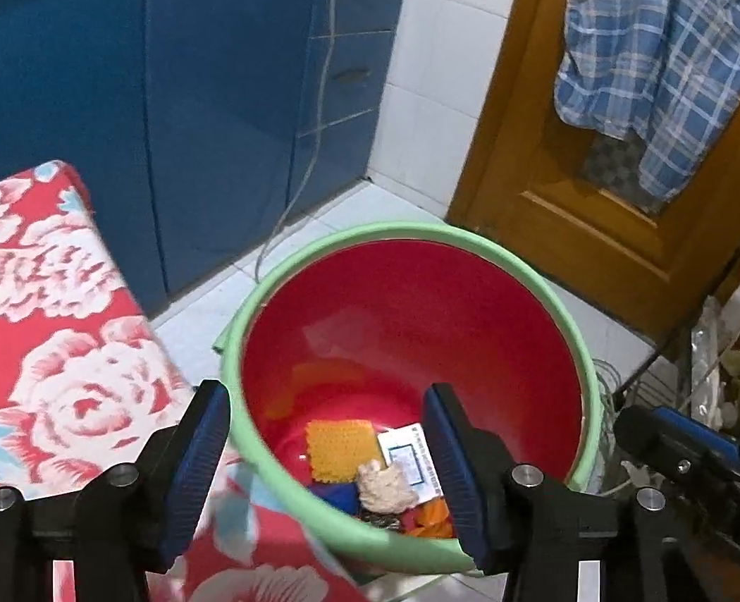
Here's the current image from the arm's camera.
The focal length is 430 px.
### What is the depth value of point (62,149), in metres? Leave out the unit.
0.463

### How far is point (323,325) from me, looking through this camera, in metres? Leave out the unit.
0.359

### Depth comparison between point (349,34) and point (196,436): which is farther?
point (349,34)

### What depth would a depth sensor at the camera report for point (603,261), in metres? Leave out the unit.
1.074

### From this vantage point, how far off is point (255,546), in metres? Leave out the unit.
0.150

